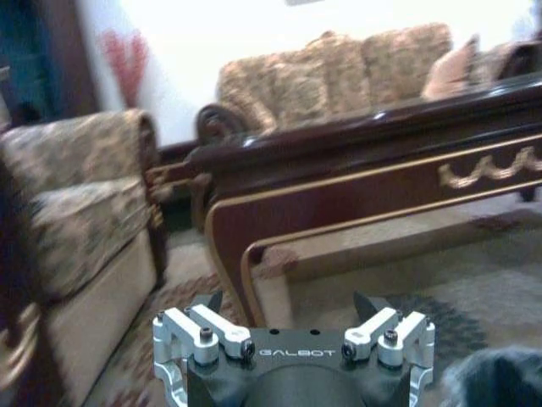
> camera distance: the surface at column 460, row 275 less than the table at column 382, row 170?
no
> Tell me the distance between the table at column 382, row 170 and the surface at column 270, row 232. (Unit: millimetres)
303 mm
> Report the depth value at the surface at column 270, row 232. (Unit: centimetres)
69.0 cm
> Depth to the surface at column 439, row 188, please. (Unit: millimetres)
701 mm
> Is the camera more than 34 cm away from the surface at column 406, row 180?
yes
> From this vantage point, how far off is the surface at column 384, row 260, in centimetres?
120.7 cm
